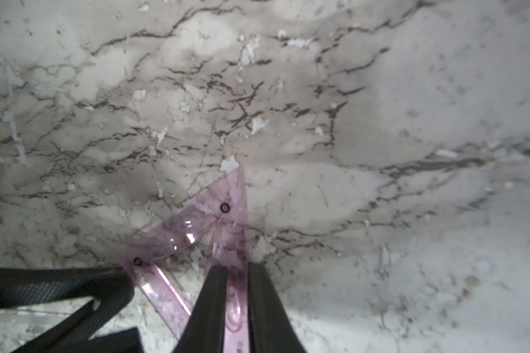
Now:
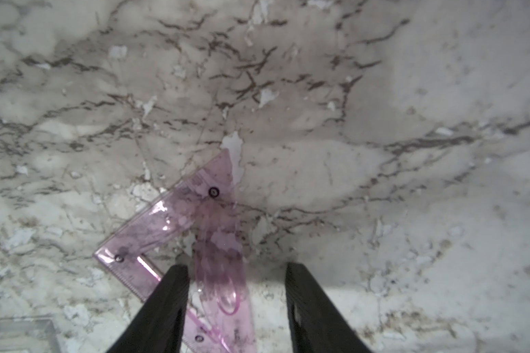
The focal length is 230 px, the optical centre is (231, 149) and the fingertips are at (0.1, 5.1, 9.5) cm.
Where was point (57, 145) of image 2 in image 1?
[95, 168]
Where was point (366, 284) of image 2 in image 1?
[380, 319]
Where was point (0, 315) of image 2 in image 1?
[49, 309]
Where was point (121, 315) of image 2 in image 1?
[139, 322]
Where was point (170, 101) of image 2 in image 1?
[177, 131]
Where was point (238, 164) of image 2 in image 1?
[235, 185]
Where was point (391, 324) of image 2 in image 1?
out of view
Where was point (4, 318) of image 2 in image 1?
[51, 312]
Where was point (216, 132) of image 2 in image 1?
[216, 156]
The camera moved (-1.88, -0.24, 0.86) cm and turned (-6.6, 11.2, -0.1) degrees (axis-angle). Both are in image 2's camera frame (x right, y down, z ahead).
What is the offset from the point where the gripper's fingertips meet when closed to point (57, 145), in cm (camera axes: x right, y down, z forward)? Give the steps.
Same point in image 1: (95, 168)
Lens distortion: small
Without the rotation = (95, 168) rotated by (6.6, -11.2, 0.1) degrees = (26, 142)
Disparity in x = 26 − 57 = -31 px
Pixels from centre = 26 − 231 = -205 px
Depth = (focal length × move right − pixels from centre × move ahead) ÷ disparity = (230 × (-1.88) − (-205) × 0.86) ÷ (-31) = (-432.4 − (-176.3)) ÷ (-31) = -256.1 ÷ (-31) = 8.3 cm
Right of the camera = (x − centre x) × depth ÷ focal length = (57 − 231) × 8.3 ÷ 230 = -6.3 cm
Down from the camera = (y − centre y) × depth ÷ focal length = (145 − 149) × 8.3 ÷ 230 = -0.1 cm
From the fingertips = (right, down, depth) − fingertips = (-6.3, -0.1, 8.3) − (0.1, 5.1, 9.5) = (-6.4, -5.2, -1.2) cm
Between the fingers? no
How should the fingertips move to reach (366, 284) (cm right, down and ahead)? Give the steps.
Same point in image 1: (380, 319)
Lens distortion: small
Without the rotation = (380, 319) rotated by (6.6, -11.2, 0.1) degrees = (315, 268)
Disparity in x = 315 − 366 = -51 px
Pixels from centre = 315 − 231 = 84 px
Depth = (focal length × move right − pixels from centre × move ahead) ÷ disparity = (230 × (-1.88) − 84 × 0.86) ÷ (-51) = (-432.4 − 72.24) ÷ (-51) = -504.64 ÷ (-51) = 9.9 cm
Right of the camera ≈ 5.8 cm
Down from the camera ≈ 5.4 cm
From the fingertips = (right, down, depth) − fingertips = (5.8, 5.4, 9.9) − (0.1, 5.1, 9.5) = (5.7, 0.3, 0.4) cm
Between the fingers? no
